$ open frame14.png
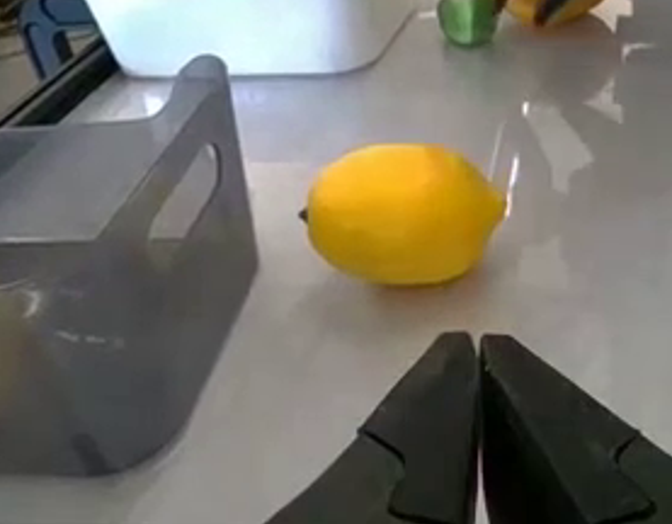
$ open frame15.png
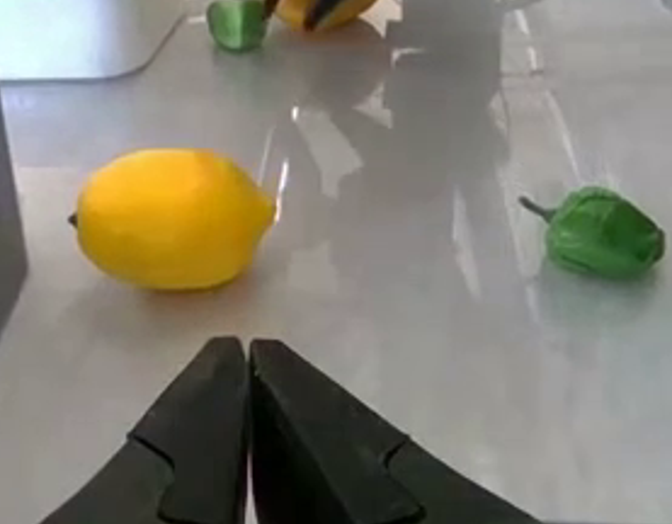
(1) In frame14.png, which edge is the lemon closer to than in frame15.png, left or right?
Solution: right
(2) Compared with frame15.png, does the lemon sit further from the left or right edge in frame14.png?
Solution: left
